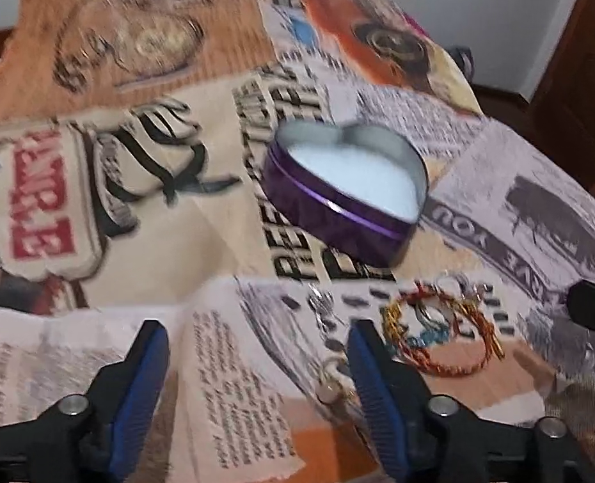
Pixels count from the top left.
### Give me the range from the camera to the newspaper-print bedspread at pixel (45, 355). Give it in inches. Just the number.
5.5

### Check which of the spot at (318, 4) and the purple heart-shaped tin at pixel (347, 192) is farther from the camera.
spot at (318, 4)

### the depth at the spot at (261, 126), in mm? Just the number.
269

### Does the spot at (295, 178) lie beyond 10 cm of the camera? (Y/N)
Y.

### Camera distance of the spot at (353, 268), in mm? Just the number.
207

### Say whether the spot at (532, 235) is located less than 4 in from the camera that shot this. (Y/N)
N.

